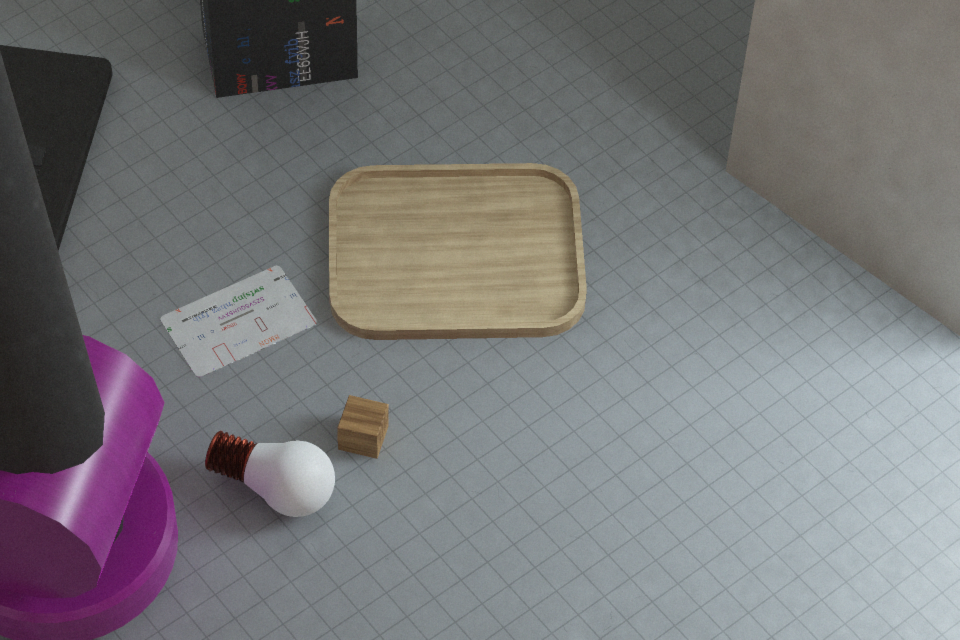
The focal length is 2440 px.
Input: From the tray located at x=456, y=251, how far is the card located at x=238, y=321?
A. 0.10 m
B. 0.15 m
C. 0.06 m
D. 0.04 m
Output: B.
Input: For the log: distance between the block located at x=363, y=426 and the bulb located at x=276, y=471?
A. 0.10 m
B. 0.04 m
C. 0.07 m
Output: C.
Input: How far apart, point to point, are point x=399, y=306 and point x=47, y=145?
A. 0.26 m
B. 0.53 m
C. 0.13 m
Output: A.
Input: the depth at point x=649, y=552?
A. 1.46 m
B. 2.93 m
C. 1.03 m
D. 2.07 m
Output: A.
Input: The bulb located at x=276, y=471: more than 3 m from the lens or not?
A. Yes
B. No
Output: B.
